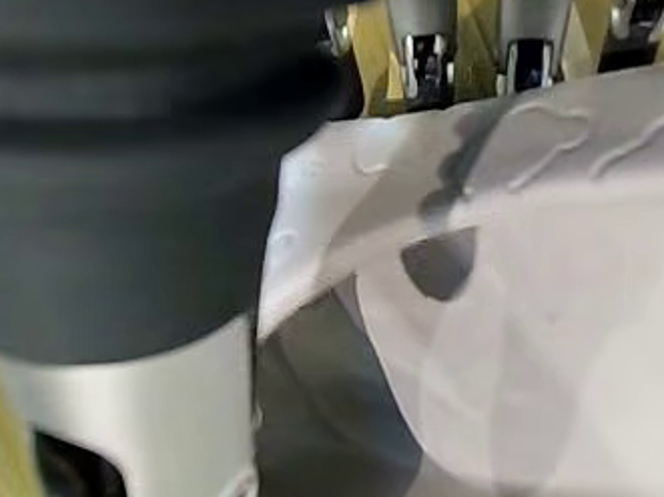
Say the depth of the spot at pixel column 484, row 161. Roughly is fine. 10 centimetres.
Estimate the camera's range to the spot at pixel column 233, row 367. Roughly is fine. 7 centimetres.
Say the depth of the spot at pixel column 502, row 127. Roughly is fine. 10 centimetres.
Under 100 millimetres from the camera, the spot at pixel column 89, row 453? Yes.
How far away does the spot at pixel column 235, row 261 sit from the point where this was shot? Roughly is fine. 6 centimetres.
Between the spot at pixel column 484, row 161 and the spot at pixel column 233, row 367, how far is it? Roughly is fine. 5 centimetres.
